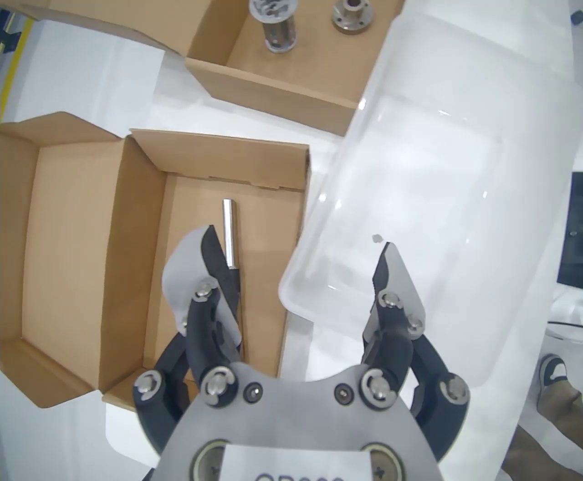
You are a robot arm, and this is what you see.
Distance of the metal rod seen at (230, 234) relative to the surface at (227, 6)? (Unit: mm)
Roughly 296 millimetres in a straight line.
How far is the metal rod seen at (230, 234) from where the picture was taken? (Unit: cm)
It's roughly 28.6 centimetres from the lens.
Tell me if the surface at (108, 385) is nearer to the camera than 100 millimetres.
nope
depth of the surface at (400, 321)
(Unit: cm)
I'd estimate 8.5 centimetres.
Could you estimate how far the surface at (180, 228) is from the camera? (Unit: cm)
Approximately 30.6 centimetres.
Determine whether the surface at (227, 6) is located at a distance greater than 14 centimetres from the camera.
yep
